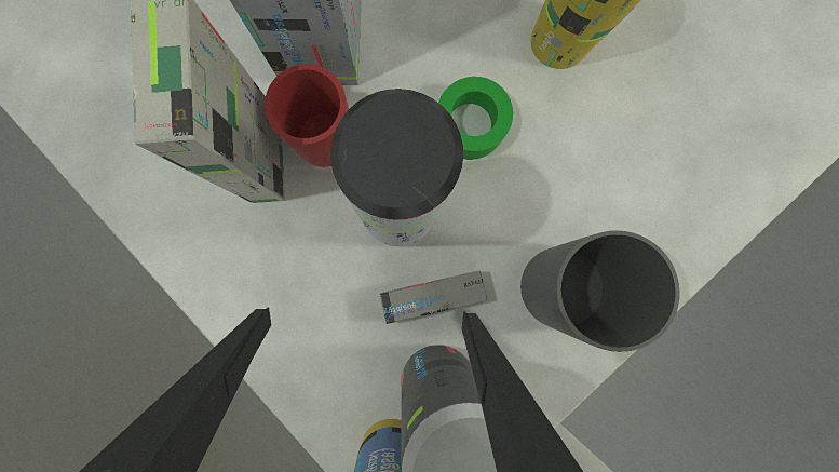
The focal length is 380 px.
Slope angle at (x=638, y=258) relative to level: 88°
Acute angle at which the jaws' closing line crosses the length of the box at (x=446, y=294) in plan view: 14°
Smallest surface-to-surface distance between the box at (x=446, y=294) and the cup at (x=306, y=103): 10.0 cm
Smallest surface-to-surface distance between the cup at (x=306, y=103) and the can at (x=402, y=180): 2.7 cm
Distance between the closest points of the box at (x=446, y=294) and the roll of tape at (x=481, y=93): 8.3 cm
